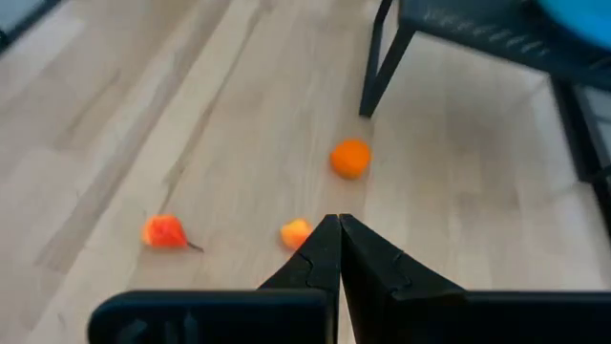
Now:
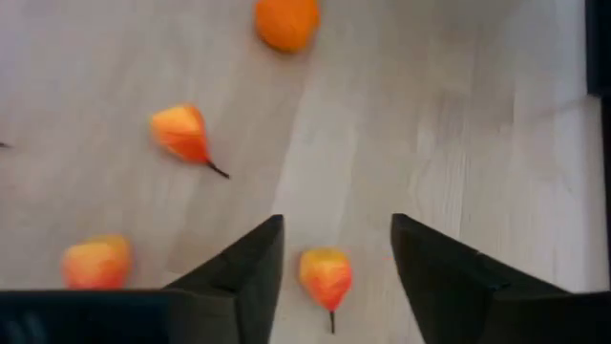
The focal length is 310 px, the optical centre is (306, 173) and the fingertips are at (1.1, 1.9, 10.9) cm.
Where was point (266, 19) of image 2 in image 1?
[339, 162]
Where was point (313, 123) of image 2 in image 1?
[375, 222]
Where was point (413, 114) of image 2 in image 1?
[442, 209]
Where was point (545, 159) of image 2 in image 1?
[553, 235]
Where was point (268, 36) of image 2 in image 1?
[340, 171]
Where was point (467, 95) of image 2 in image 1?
[479, 193]
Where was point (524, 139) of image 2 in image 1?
[531, 220]
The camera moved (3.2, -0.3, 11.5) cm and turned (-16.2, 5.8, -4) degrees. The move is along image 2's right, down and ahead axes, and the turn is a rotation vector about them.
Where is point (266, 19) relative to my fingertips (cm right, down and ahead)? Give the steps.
Same point in image 1: (339, 162)
Lens distortion: small
Corrected for the turn = (339, 162) rotated by (16.2, -5.8, 4) degrees = (312, 73)
Parallax in y = 73 - 19 = 54 px
Pixels from centre = 73 - 173 = -100 px
Depth = (focal length * move down - pixels from centre * move ahead) / parallax = (310 * (-0.3) - (-100) * 11.5) / 54 = (-93 - (-1150)) / 54 = 1057 / 54 = 19.6 cm
Right of the camera = (x - centre x) * depth / focal length = (266 - 306) * 19.6 / 310 = -2.5 cm
Down from the camera = (y - centre y) * depth / focal length = (19 - 173) * 19.6 / 310 = -9.7 cm
From the fingertips = (right, down, depth) - fingertips = (-2.5, -9.7, 19.6) - (1.1, 1.9, 10.9) = (-3.6, -11.6, 8.7) cm
Between the fingers? no
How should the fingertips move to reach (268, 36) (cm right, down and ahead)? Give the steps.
Same point in image 1: (340, 171)
Lens distortion: small
Corrected for the turn = (340, 171) rotated by (16.2, -5.8, 4) degrees = (312, 82)
Parallax in y = 82 - 36 = 46 px
Pixels from centre = 82 - 173 = -91 px
Depth = (focal length * move down - pixels from centre * move ahead) / parallax = (310 * (-0.3) - (-91) * 11.5) / 46 = (-93 - (-1046.5)) / 46 = 953.5 / 46 = 20.7 cm
Right of the camera = (x - centre x) * depth / focal length = (268 - 306) * 20.7 / 310 = -2.5 cm
Down from the camera = (y - centre y) * depth / focal length = (36 - 173) * 20.7 / 310 = -9.1 cm
From the fingertips = (right, down, depth) - fingertips = (-2.5, -9.1, 20.7) - (1.1, 1.9, 10.9) = (-3.6, -11.0, 9.8) cm
Between the fingers? no
